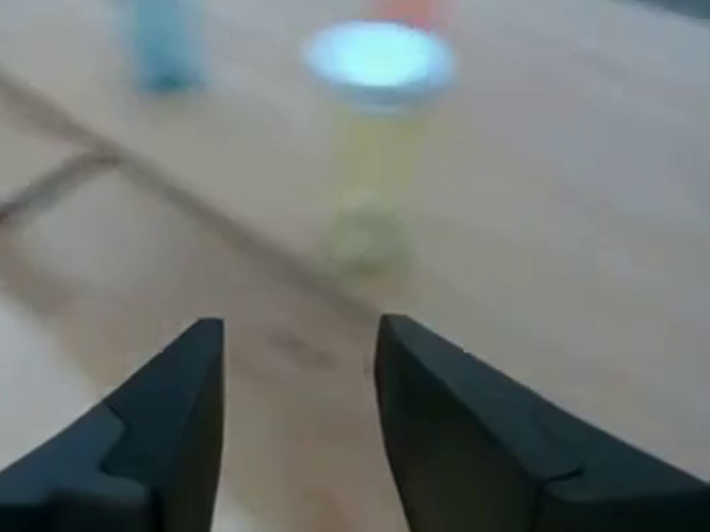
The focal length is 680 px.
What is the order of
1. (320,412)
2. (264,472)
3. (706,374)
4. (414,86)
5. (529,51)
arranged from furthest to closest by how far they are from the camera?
(320,412) → (264,472) → (529,51) → (706,374) → (414,86)

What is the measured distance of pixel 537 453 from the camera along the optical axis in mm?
69

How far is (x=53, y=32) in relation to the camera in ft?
0.89

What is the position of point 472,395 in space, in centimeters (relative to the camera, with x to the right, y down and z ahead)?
(1.3, 1.5, 8.1)

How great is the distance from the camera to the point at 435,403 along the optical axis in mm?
85

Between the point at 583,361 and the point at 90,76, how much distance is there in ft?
0.66

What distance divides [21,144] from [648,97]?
390mm

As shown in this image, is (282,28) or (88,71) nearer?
(88,71)

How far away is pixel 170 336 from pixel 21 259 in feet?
0.36

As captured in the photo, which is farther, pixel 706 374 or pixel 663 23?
pixel 663 23

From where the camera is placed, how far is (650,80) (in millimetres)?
263

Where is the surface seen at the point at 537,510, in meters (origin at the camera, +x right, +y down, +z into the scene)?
(0.016, 0.022, 0.064)

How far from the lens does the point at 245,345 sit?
1.146ft

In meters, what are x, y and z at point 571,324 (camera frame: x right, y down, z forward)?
(0.054, 0.015, 0.187)

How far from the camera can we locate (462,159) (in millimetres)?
228

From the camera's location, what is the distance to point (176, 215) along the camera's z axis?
0.41 m

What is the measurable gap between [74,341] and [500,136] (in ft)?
0.78

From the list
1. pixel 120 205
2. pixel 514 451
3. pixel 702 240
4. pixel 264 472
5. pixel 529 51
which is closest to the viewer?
pixel 514 451

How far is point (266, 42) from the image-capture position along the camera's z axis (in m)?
0.27

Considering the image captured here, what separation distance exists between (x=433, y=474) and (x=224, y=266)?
12.27 inches

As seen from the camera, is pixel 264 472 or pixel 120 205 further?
pixel 120 205

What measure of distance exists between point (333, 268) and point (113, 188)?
0.911ft

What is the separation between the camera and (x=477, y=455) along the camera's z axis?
0.07 metres
